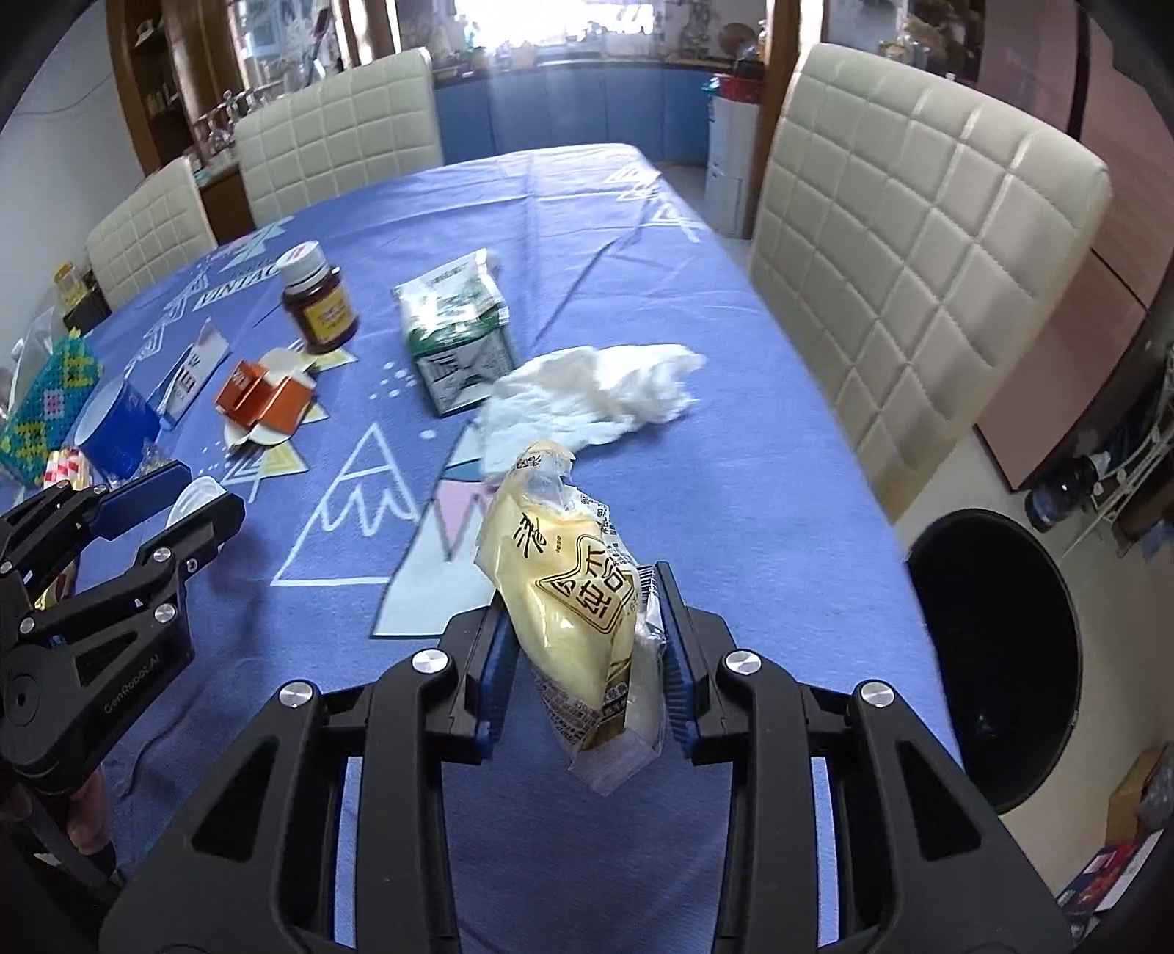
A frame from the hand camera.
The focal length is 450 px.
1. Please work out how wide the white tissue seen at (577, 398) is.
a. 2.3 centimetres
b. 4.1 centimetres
b
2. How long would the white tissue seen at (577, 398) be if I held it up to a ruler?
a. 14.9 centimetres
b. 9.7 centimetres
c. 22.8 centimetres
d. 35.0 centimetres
b
